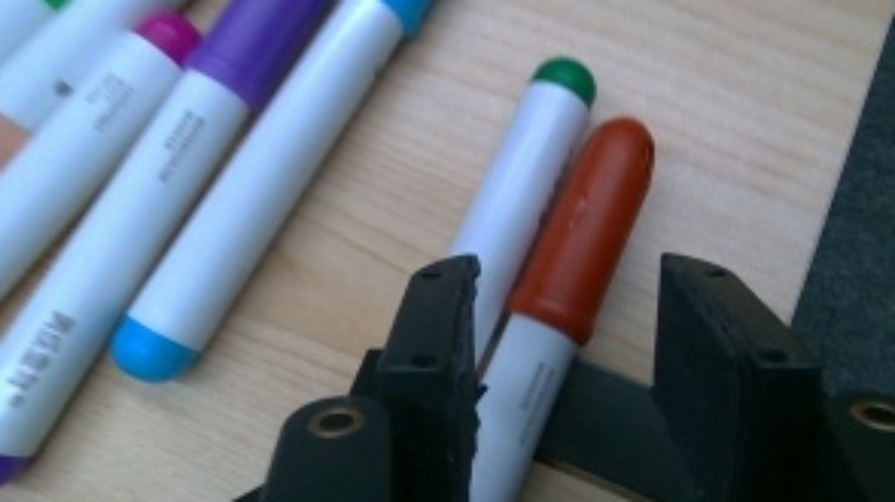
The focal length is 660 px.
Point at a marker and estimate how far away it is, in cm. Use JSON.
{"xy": [178, 311], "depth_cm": 12.6}
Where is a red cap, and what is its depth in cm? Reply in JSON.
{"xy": [567, 272], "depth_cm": 13.1}
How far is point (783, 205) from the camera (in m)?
0.147
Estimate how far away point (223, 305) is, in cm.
13.3
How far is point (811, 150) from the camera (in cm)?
15.1
